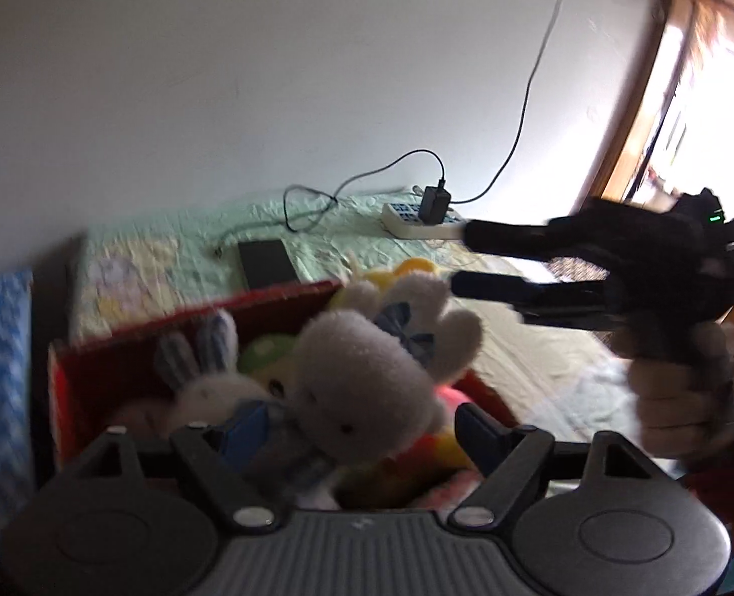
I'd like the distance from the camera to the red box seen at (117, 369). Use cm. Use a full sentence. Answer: The estimated depth of the red box seen at (117, 369) from the camera is 23.0 cm.
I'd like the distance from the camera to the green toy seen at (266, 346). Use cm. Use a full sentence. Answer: The estimated depth of the green toy seen at (266, 346) from the camera is 25.8 cm.
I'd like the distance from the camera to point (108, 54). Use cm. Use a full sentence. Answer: The estimated depth of point (108, 54) from the camera is 36.0 cm.
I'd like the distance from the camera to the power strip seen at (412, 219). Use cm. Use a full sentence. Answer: The estimated depth of the power strip seen at (412, 219) from the camera is 69.1 cm.
